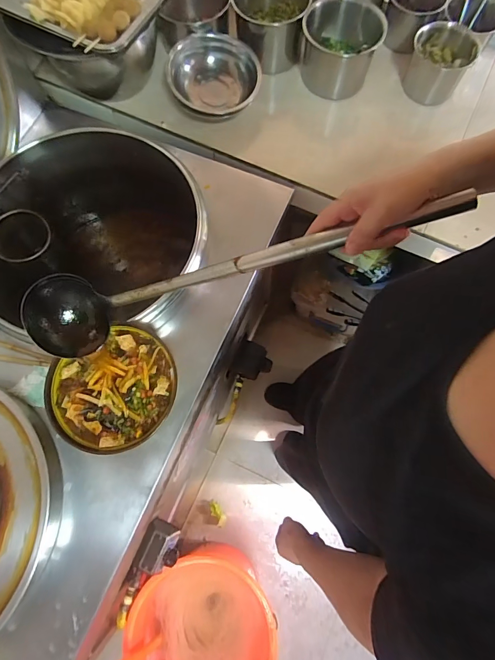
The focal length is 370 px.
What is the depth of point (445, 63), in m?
0.801
